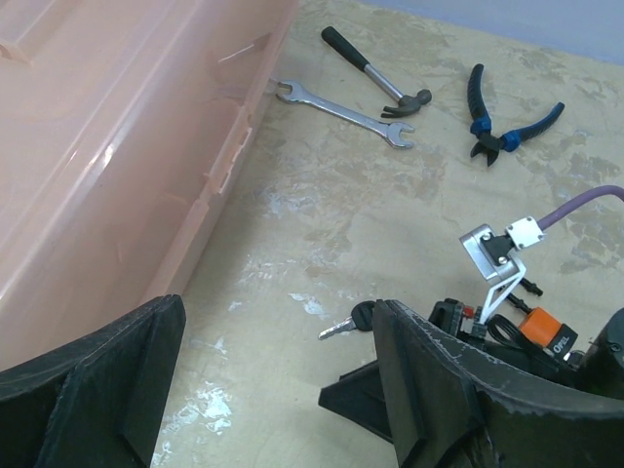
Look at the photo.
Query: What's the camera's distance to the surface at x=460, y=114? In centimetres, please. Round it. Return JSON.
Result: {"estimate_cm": 52}
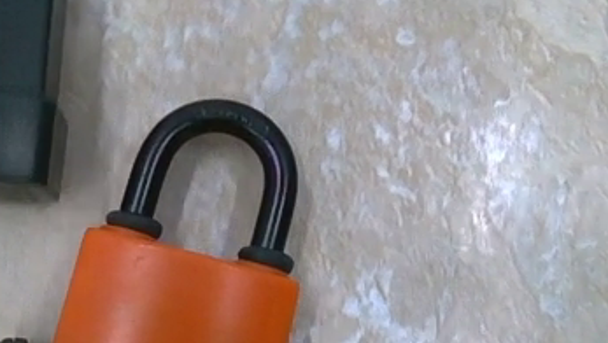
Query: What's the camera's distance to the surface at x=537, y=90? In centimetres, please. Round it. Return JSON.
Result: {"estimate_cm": 17}
